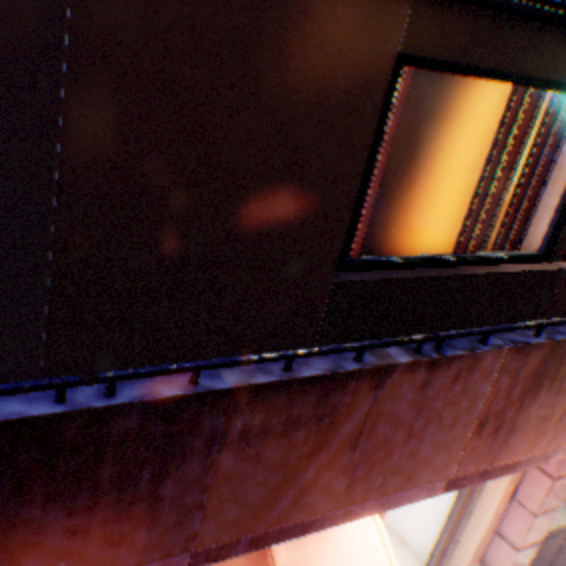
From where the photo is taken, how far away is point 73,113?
3.31 m

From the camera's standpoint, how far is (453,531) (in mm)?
8809

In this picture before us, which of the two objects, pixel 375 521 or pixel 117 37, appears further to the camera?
pixel 375 521

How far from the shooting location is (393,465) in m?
4.03

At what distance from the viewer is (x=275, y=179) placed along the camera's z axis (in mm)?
4239

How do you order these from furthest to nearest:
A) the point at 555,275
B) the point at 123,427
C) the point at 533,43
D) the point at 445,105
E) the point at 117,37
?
the point at 555,275 → the point at 445,105 → the point at 533,43 → the point at 117,37 → the point at 123,427

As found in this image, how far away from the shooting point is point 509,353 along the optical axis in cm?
417

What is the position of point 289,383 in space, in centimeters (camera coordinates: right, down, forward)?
(2, 50, 315)

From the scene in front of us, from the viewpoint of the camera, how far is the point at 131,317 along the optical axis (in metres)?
4.07

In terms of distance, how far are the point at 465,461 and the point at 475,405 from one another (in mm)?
521

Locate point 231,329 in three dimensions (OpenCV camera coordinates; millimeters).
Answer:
(-394, 339, 4599)

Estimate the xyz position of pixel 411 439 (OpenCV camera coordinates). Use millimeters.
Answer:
(765, 966, 4002)

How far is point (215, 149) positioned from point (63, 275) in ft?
3.89

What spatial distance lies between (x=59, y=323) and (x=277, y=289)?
1.60 metres

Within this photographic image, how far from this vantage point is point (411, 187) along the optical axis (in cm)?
592

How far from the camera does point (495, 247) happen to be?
6.50m

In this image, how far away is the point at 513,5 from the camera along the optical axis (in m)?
4.24

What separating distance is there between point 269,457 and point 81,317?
1474mm

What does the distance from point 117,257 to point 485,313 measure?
383 centimetres

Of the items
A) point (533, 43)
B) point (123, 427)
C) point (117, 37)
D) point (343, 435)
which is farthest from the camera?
point (533, 43)

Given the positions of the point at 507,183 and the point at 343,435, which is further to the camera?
the point at 507,183

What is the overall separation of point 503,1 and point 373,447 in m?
2.78

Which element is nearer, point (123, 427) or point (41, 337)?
point (123, 427)
